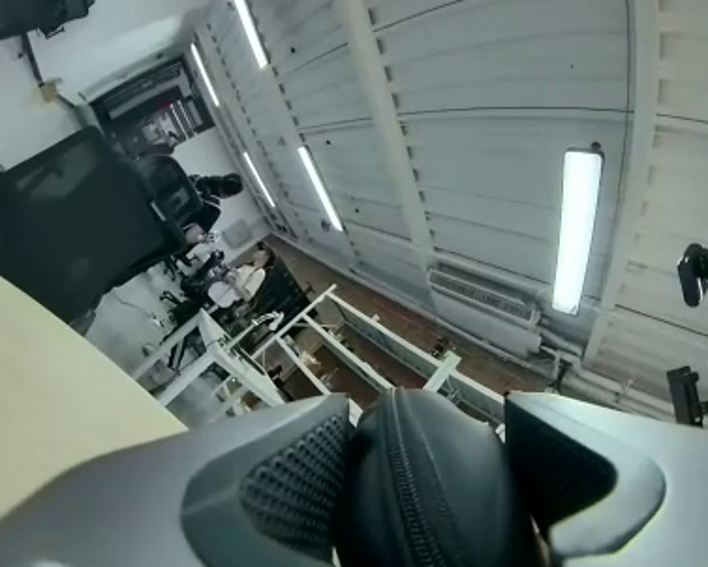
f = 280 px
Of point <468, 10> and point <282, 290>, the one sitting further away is point <282, 290>.
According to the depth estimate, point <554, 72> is 1.06 m from the camera.
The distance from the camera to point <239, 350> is 2.10 m.
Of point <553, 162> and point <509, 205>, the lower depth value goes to point <553, 162>.
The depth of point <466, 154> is 1.96 m.
